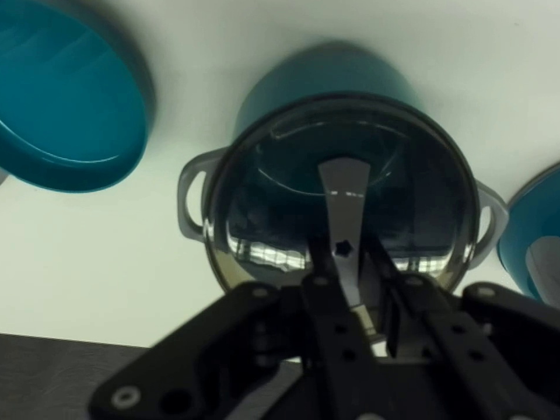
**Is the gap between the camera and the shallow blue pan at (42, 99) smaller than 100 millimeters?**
no

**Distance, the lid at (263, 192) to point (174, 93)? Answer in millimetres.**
about 110 millimeters

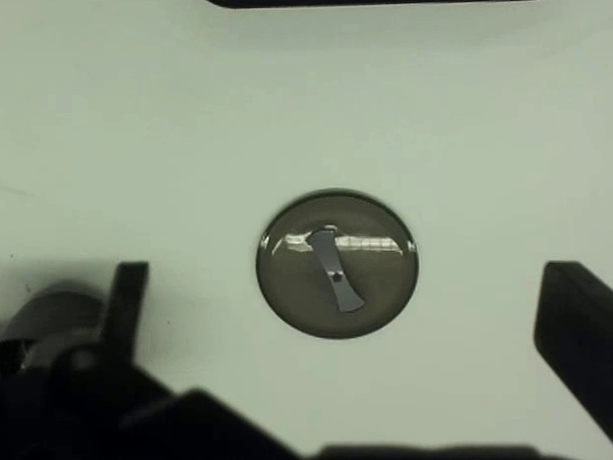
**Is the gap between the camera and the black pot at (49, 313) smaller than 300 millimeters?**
no

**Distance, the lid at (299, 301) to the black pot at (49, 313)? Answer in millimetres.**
about 179 millimeters

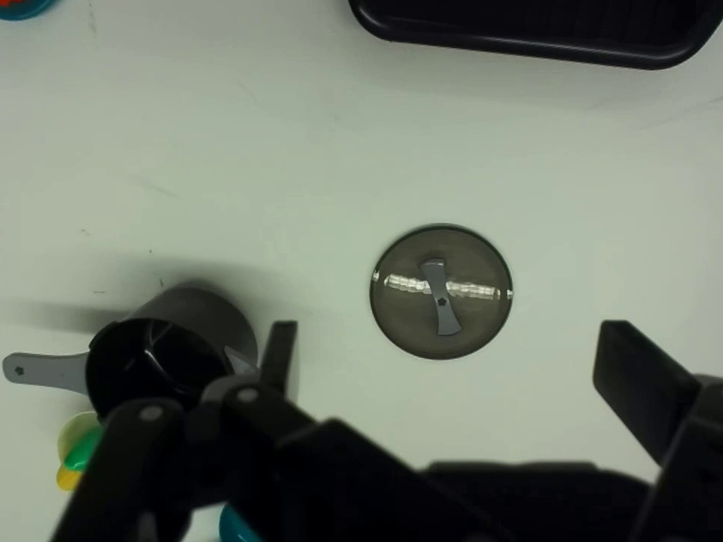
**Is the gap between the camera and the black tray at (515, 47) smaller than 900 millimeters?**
yes

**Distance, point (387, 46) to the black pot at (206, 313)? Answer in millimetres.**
about 238 millimeters

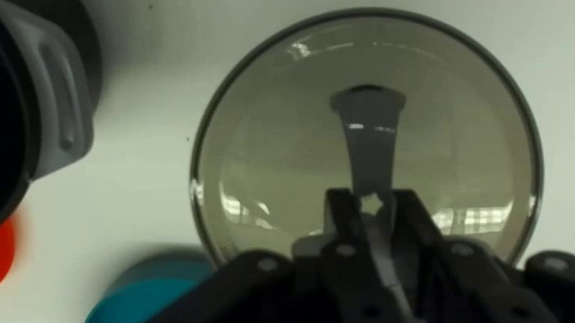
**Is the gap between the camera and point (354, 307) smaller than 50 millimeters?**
no

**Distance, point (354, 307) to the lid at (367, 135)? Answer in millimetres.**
about 76 millimeters

